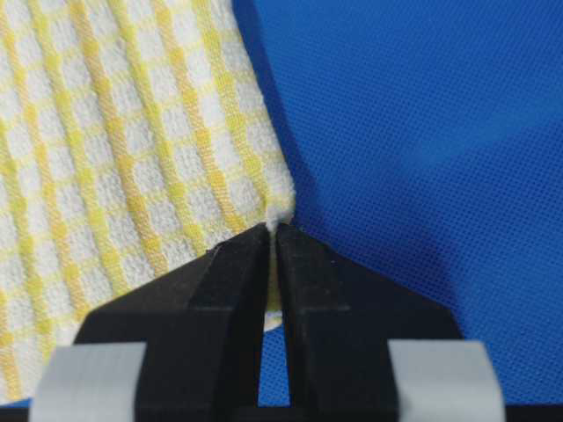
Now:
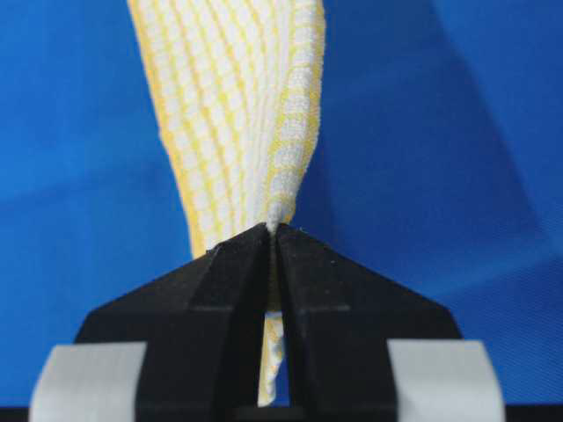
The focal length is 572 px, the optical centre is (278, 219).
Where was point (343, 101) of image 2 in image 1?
out of view
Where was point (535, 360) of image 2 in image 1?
[556, 259]
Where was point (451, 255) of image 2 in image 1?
[426, 102]
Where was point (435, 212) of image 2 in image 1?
[398, 33]
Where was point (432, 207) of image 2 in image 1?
[394, 24]
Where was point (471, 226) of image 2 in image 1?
[456, 53]
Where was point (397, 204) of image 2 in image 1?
[338, 24]
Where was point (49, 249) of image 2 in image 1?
out of view
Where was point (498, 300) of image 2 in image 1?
[499, 169]
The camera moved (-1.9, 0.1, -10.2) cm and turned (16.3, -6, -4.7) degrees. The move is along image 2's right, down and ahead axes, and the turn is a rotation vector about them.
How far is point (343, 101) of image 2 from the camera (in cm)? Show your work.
In image 1: out of view, so can't triangulate
Estimated depth ≈ 32.1 cm
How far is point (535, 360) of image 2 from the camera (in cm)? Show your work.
In image 1: (556, 259)
Lens distortion: small
Without the rotation = (556, 259) rotated by (-16.3, 6, 4.7) degrees = (646, 468)
Disparity in x = 646 - 535 = 111 px
Pixels from centre = 646 - 278 = 368 px
Depth = (focal length * move right - pixels from centre * move ahead) / disparity = (572 * (-1.9) - 368 * (-10.2)) / 111 = (-1086.8 - (-3753.6)) / 111 = 2666.8 / 111 = 24.0 cm
